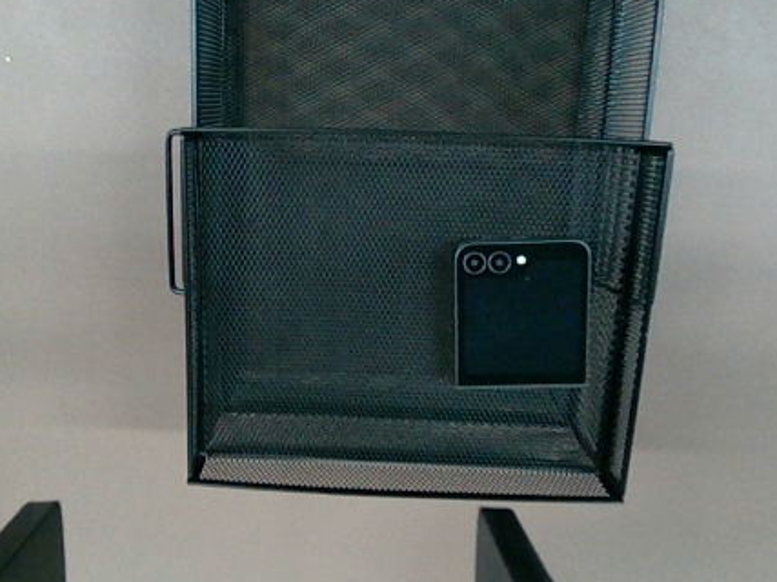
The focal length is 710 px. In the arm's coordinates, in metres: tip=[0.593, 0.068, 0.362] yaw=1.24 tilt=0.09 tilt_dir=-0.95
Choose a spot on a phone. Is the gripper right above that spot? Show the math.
Phone: at (523, 291)
Where the gripper would land: (328, 256)
Offset right in the picture ≈ 0.109 m
Offset up in the picture ≈ 0.006 m (measured in the arm's xy plane; from this camera angle, the point appears below the landing spot)
Picture right, in the arm's axes = (cos(yaw), sin(yaw)) = (cos(1.24), sin(1.24)) = (0.325, 0.946)
Picture up, in the arm's axes = (-sin(yaw), cos(yaw)) = (-0.946, 0.325)
Move = offset right · picture right + offset up · picture up = 0.109 · (0.325, 0.946) + 0.006 · (-0.946, 0.325) = (0.030, 0.105) m
New position = tip + move = (0.593, 0.068) + (0.030, 0.105) = (0.623, 0.173) m
Distance to move = √(0.030² + 0.105²) = 0.109 m
Lined up (within 0.02 m)? 0.109 ≥ 0.02, so no
